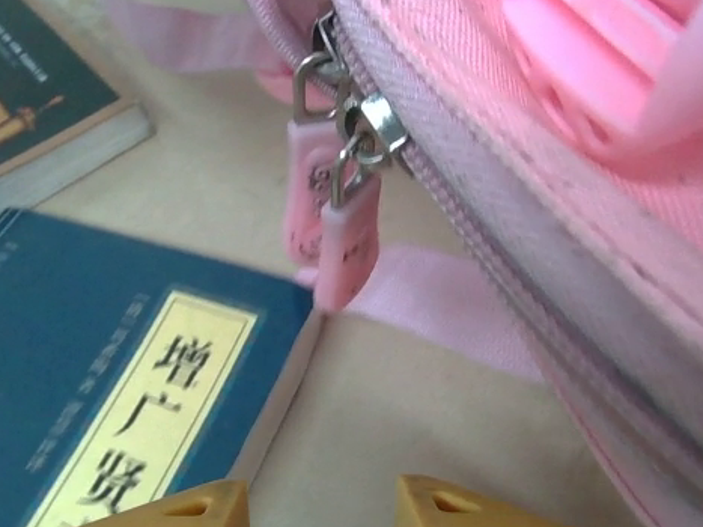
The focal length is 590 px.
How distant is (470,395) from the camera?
0.555 feet

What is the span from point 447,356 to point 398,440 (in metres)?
0.030

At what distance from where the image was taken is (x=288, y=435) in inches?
6.52

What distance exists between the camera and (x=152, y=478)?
0.147m

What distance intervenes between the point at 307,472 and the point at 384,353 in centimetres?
4.2

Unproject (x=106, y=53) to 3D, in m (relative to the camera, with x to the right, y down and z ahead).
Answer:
(-0.116, -0.099, 0.278)

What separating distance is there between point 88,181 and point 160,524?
0.188 m

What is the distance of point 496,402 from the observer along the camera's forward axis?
16.7cm

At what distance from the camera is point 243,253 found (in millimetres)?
203

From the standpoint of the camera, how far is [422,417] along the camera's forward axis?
166mm

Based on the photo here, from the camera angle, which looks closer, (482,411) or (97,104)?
(482,411)

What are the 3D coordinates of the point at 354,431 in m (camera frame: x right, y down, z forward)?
(0.001, 0.047, 0.165)

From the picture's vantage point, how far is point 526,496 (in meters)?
0.152

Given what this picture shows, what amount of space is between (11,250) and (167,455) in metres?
0.100

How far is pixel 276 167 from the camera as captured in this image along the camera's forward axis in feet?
0.738

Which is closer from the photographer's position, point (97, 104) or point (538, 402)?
point (538, 402)

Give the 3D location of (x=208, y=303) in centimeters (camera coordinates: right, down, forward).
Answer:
(-4.3, 1.2, 17.5)

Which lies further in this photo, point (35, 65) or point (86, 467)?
point (35, 65)

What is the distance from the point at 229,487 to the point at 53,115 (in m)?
0.200

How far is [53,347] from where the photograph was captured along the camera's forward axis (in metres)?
0.172

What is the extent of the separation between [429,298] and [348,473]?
0.059 metres
